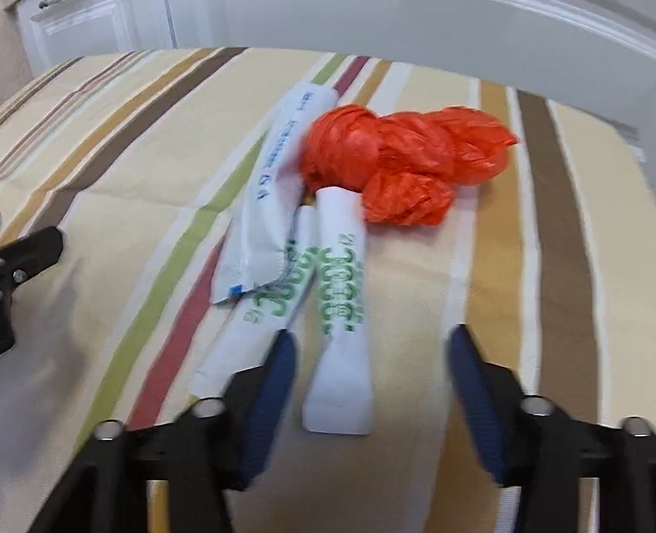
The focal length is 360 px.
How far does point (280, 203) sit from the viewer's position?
0.438ft

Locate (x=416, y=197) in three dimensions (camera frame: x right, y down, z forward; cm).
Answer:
(3.4, -2.7, 13.6)

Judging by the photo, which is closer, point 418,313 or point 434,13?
point 418,313

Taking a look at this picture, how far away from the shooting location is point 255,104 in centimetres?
23.5

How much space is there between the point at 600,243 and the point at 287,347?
6.38 inches

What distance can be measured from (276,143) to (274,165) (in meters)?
0.016

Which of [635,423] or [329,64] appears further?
[329,64]

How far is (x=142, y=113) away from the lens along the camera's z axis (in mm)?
244

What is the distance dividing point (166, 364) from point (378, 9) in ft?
1.337

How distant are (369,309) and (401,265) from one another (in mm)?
25

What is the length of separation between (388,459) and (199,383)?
7.0 centimetres

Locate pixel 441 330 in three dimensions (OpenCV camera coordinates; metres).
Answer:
(0.042, 0.024, 0.129)

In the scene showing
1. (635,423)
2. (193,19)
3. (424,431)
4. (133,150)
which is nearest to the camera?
(635,423)

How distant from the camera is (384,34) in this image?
0.358 m

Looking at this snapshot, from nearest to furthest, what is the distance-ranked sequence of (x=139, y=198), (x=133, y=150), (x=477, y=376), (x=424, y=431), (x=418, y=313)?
(x=477, y=376), (x=424, y=431), (x=418, y=313), (x=139, y=198), (x=133, y=150)

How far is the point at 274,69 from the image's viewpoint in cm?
27.1

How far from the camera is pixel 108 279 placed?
150 millimetres

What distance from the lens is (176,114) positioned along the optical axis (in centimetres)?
23.5

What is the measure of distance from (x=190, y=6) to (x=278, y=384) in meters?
0.504

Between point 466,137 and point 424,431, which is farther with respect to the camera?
point 466,137

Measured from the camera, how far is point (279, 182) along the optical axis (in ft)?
0.461

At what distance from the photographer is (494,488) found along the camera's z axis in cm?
9.2

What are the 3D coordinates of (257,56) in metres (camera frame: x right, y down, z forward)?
(-0.072, -0.195, 0.294)
